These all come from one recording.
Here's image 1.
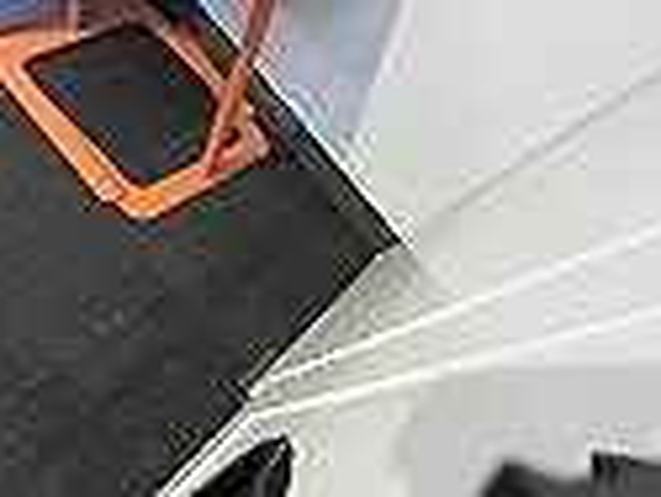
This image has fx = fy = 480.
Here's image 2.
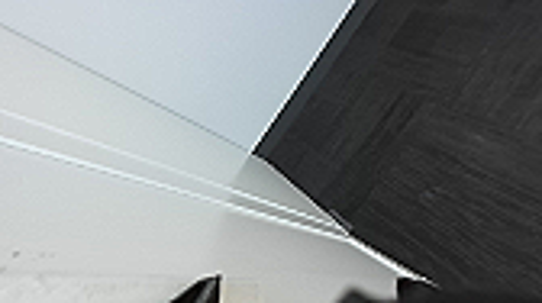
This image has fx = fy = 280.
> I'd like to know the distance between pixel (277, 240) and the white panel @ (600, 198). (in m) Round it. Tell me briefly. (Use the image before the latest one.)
Looks like 0.79 metres.
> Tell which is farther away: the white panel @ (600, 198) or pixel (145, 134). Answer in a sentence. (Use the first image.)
It's pixel (145, 134).
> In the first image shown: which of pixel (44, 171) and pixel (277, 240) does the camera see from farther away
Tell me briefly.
pixel (277, 240)
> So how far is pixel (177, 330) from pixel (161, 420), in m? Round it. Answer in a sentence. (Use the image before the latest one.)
That's roughly 0.17 metres.
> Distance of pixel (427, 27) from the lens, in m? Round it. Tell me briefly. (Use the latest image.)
Depth: 1.12 metres.
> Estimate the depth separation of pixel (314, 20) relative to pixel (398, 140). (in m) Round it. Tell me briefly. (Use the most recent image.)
0.23 metres.
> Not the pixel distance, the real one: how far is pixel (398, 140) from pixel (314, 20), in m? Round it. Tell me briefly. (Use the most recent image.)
0.65 metres or so.
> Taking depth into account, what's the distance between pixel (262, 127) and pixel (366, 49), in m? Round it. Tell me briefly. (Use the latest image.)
Approximately 0.59 metres.
